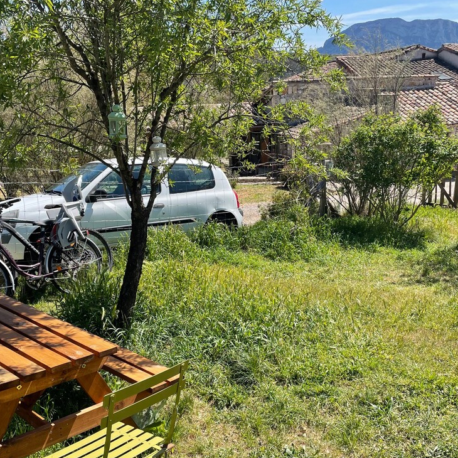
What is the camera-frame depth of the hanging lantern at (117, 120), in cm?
457.4
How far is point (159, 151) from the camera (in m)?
5.12
